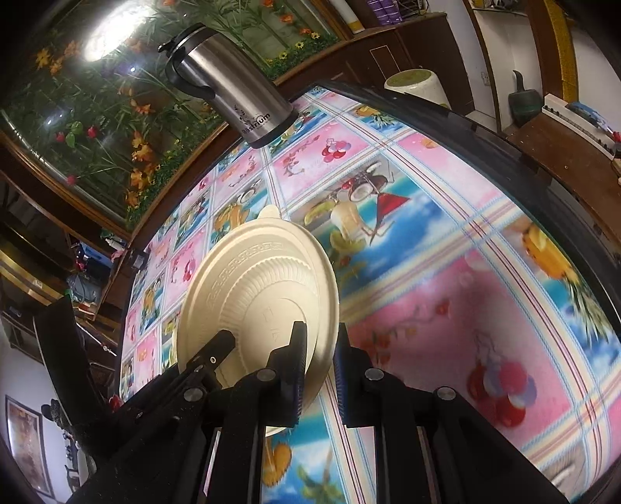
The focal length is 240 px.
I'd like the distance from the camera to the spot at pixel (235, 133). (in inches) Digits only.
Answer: 41.2
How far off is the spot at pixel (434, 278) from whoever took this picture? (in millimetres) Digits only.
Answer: 143
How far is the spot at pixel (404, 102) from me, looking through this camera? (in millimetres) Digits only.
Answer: 242
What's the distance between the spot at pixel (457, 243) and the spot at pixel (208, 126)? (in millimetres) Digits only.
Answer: 1328
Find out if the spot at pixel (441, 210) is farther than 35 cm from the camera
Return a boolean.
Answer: false
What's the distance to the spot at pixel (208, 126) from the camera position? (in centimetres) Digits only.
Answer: 101.8
